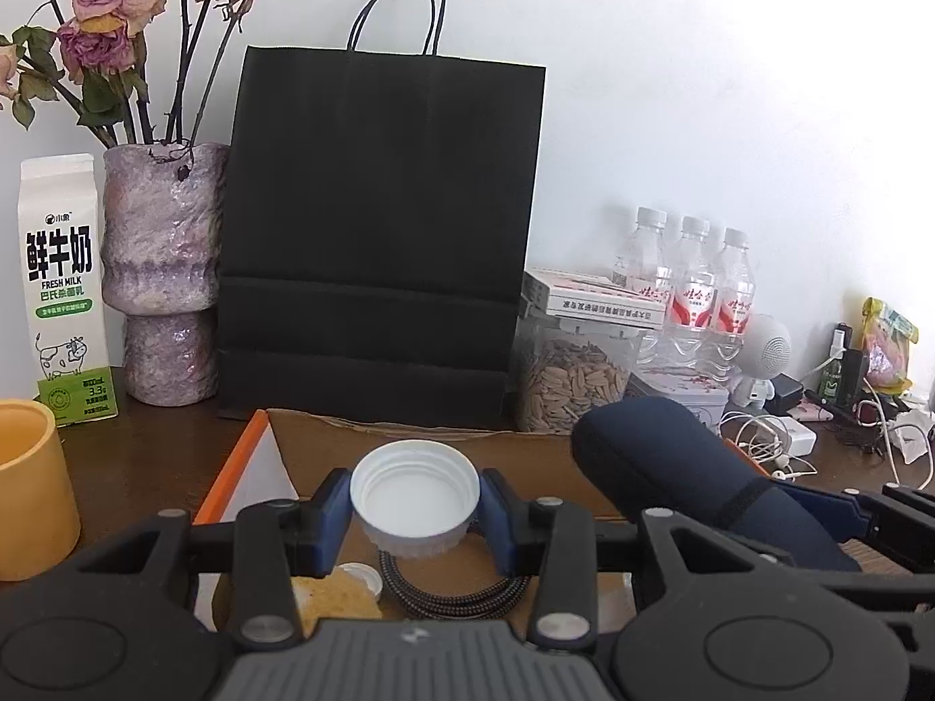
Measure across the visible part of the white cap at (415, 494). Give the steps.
Real size ≈ 3.4 cm
Edges: (415, 439), (415, 558)
Size in the image = 558 - 439 = 119 px
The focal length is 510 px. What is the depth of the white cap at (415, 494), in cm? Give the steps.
Distance = focal length * real size / size in the image = 510 * 3.4 / 119 = 14.6 cm
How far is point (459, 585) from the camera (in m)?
0.271
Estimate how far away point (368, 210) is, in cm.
39.0
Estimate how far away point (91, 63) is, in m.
0.262
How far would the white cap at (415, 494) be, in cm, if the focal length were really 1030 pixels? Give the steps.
Distance = focal length * real size / size in the image = 1030 * 3.4 / 119 = 29.4 cm
